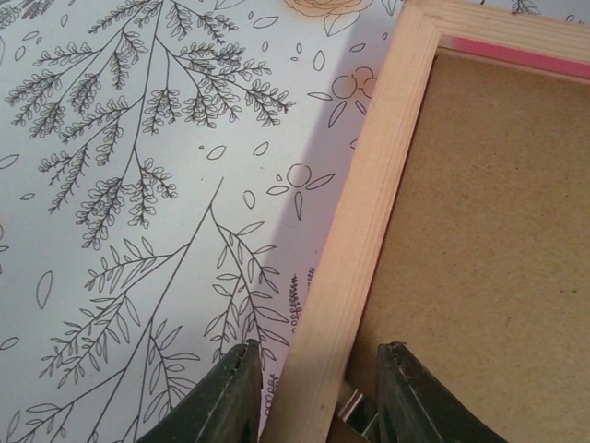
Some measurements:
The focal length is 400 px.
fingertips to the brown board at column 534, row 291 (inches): 2.3
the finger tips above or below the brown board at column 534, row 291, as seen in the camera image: below
